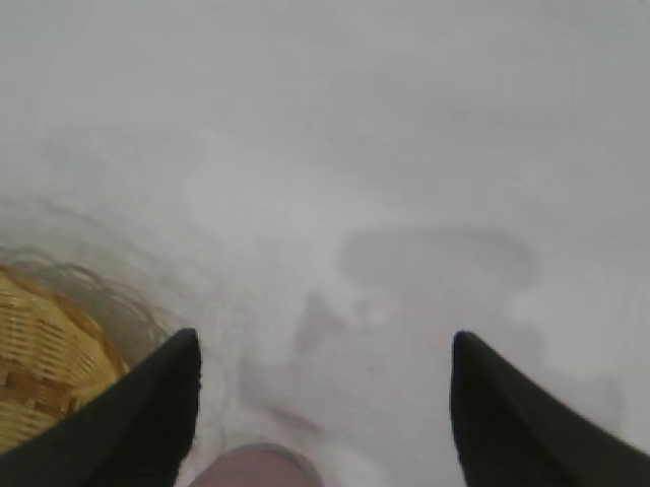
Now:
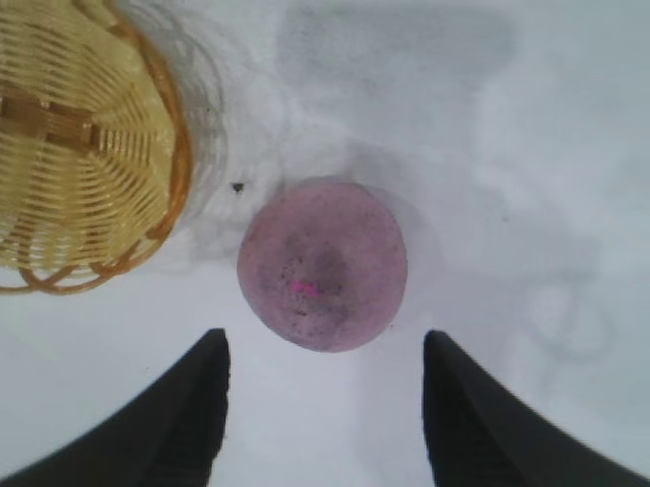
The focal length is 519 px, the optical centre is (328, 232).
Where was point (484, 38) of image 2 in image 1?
[381, 329]
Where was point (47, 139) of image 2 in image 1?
[35, 407]
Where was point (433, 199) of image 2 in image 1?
[350, 466]
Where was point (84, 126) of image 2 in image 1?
[65, 397]
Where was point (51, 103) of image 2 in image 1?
[43, 378]
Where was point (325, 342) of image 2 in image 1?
out of view
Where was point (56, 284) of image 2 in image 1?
out of view
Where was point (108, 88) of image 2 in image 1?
[87, 368]
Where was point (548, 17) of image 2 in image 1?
[428, 315]
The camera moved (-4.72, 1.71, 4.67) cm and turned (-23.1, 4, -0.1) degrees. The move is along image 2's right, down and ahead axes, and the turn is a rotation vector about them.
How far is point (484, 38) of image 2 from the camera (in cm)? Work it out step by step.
Same point in image 1: (381, 329)
Lens distortion: small
Corrected for the turn = (381, 329) rotated by (23.1, -4, 0.1) degrees = (344, 117)
Disparity in x = 344 - 484 = -140 px
Pixels from centre = 344 - 328 = 16 px
Depth = (focal length * move right - pixels from centre * move ahead) / disparity = (519 * (-4.72) - 16 * 4.67) / (-140) = (-2449.68 - 74.72) / (-140) = -2524.4 / (-140) = 18.0 cm
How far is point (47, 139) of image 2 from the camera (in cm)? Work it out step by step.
Same point in image 1: (35, 407)
Lens distortion: small
Corrected for the turn = (35, 407) rotated by (23.1, -4, 0.1) degrees = (2, 193)
Disparity in y = 193 - 139 = 54 px
Pixels from centre = 193 - 232 = -39 px
Depth = (focal length * move down - pixels from centre * move ahead) / disparity = (519 * 1.71 - (-39) * 4.67) / 54 = (887.49 - (-182.13)) / 54 = 1069.62 / 54 = 19.8 cm
